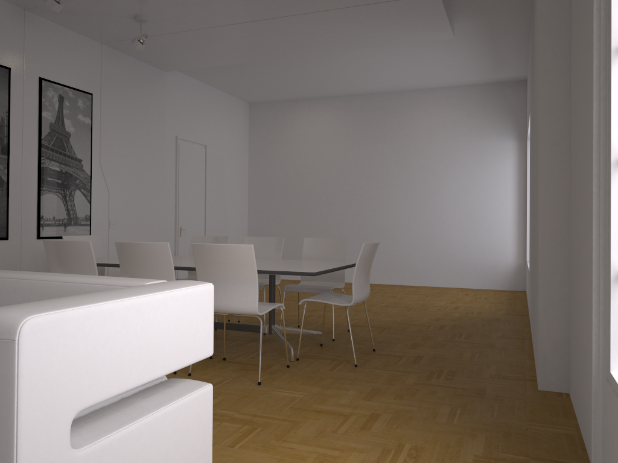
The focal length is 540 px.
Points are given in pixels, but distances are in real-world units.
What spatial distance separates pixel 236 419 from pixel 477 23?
5.50 metres

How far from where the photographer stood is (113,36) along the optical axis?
6472 millimetres

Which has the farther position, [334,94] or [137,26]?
[334,94]

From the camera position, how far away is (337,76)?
8.78 meters

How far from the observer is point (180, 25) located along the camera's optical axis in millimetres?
6100

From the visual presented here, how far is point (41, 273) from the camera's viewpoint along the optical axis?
209 cm

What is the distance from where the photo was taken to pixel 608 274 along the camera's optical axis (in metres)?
1.98

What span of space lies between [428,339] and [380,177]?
16.8 feet

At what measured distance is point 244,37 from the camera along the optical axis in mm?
6454

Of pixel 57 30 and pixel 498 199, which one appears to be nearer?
pixel 57 30

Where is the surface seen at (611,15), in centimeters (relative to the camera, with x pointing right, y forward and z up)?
(110, 195, 74)

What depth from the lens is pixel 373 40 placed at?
21.5 feet

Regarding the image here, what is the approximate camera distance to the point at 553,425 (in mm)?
2847

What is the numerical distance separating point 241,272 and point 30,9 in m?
4.18

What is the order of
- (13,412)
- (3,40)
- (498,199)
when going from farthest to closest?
1. (498,199)
2. (3,40)
3. (13,412)

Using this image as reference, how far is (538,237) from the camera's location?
3.65 m

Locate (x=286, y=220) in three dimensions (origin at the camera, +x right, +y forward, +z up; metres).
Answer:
(-0.43, 10.43, 0.00)

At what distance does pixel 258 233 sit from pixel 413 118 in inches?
146

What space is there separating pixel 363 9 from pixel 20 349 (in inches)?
206

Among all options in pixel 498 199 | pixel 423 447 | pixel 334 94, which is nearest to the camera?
pixel 423 447

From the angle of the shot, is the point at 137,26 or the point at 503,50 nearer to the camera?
the point at 137,26

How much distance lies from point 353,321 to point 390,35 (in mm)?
3380

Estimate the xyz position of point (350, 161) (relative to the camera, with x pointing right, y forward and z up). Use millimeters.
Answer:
(771, 9973, 1090)
